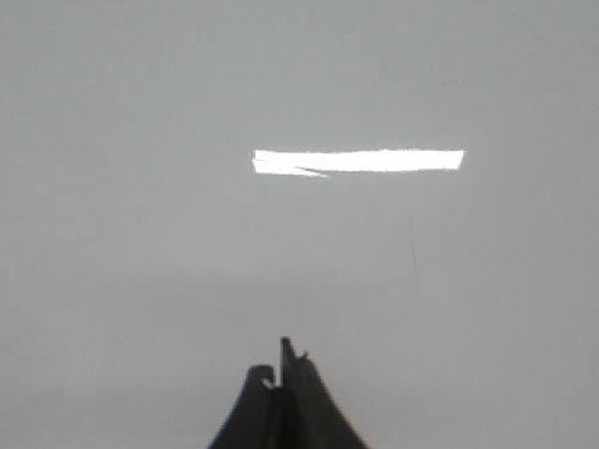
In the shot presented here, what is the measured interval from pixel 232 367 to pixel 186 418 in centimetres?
3.9

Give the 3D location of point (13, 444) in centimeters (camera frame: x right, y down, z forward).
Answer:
(-16.6, 12.8, 35.3)

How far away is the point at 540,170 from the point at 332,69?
128mm

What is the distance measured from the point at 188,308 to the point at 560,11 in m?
0.27

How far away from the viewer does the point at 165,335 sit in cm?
35.3

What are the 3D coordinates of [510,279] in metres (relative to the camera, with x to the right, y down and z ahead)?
(0.117, 0.031, 0.352)

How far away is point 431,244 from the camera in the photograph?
0.35 metres

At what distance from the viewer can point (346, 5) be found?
14.01 inches

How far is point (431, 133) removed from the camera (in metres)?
0.35

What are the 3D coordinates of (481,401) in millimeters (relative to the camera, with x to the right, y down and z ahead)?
(102, 100, 352)

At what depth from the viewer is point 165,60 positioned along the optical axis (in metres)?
0.36

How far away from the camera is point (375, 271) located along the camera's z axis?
35.3 centimetres

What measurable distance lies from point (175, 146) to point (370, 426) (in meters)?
0.20

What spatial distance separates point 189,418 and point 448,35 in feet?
0.86

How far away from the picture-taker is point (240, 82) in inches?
14.06

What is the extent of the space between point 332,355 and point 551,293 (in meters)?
0.13

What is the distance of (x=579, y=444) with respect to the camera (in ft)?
1.16

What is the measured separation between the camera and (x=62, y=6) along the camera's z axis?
14.11 inches
